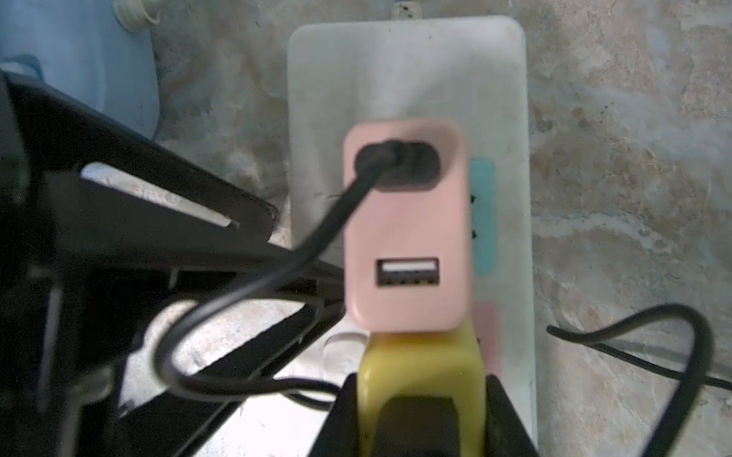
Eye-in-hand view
**Question:** Checking: how far is the point at [265, 98] from my camera right now? No need to be exact. Use a full sentence.
**Answer:** Measured from the camera, the point at [265, 98] is 15 cm away.

**Question:** The yellow plug at [416, 366] is how far from the strip at [407, 80]? No need to be exact. Use a full sentence.
**Answer:** A string stretched from the strip at [407, 80] to the yellow plug at [416, 366] would measure 8 cm.

**Question:** The yellow plug at [416, 366] or the strip at [407, 80], farther from camera? Use a full sentence.
**Answer:** Of the yellow plug at [416, 366] and the strip at [407, 80], the more remote from the camera is the strip.

**Question:** The pale blue socket block at [54, 21] is how far from the camera? No need to be exact. Use a full sentence.
**Answer:** Along the camera's viewing axis, the pale blue socket block at [54, 21] is 13 cm out.

